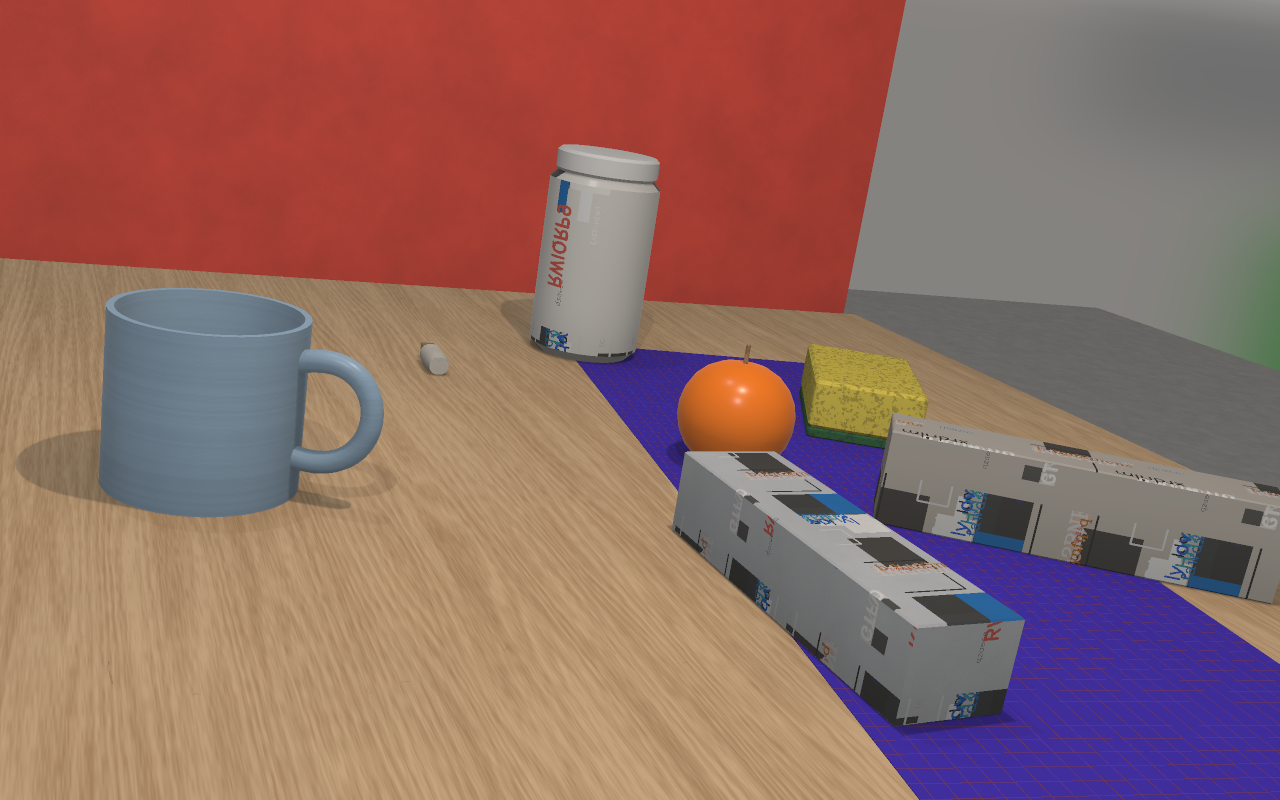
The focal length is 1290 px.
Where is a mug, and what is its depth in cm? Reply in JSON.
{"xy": [216, 402], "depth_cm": 51.4}
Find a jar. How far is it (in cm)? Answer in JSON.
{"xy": [595, 253], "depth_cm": 84.4}
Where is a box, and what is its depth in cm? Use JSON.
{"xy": [849, 588], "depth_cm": 46.8}
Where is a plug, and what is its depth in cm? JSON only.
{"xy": [433, 358], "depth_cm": 77.8}
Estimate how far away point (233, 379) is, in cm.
51.5
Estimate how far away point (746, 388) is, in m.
0.662
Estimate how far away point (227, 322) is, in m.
0.583
